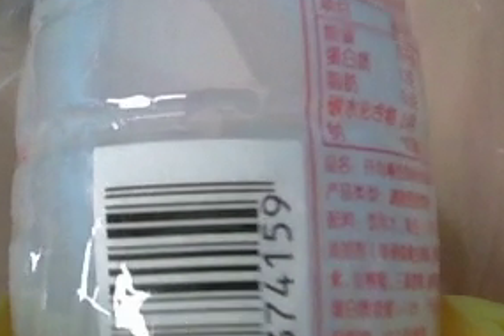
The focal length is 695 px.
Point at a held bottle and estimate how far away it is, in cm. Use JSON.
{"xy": [214, 177], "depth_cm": 6.9}
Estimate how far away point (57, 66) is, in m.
0.080
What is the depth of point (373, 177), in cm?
7.5
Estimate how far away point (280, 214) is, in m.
0.069
